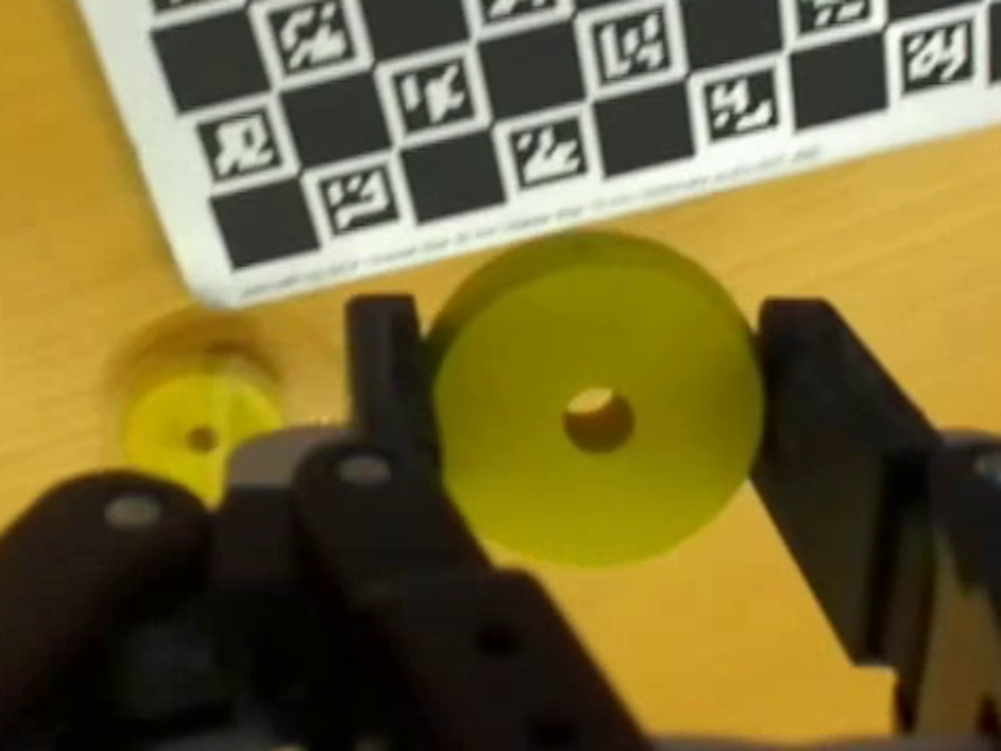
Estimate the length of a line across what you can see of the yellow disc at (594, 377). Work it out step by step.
Physical size: about 3.6 cm
Edge pixels: (572, 234), (624, 560)
Apparent size = sqrt((624 - 572)^2 + (560 - 234)^2) = 330 px
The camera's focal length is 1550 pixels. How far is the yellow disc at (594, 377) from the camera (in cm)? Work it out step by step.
Distance = focal length * physical size / apparent size = 1550 * 3.6 / 330 = 16.9 cm
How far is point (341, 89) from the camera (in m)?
0.305
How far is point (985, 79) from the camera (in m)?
0.317
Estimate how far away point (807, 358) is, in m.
0.153
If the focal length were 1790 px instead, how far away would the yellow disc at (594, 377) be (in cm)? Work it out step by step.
Distance = focal length * physical size / apparent size = 1790 * 3.6 / 330 = 19.5 cm
